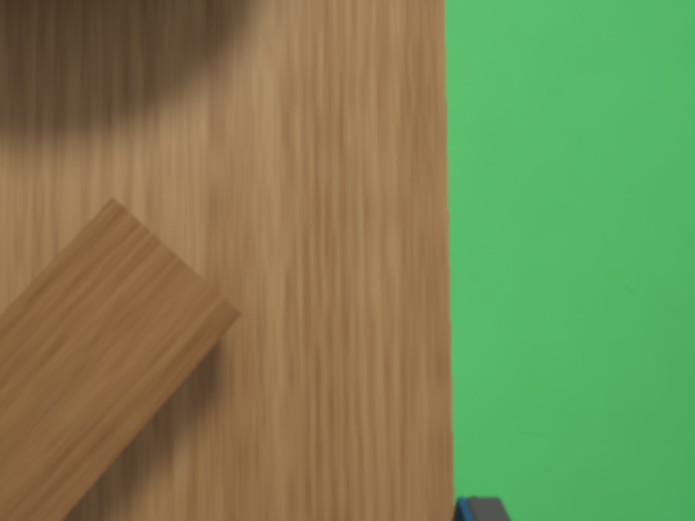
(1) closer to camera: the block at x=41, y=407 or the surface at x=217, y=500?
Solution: the block at x=41, y=407
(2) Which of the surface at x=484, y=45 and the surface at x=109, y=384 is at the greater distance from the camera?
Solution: the surface at x=484, y=45
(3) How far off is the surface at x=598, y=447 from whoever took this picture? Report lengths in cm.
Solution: approx. 28.3 cm
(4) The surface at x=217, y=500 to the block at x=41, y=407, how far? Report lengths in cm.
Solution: approx. 7.9 cm
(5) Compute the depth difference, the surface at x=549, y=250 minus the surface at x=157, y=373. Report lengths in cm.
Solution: approx. 9.3 cm
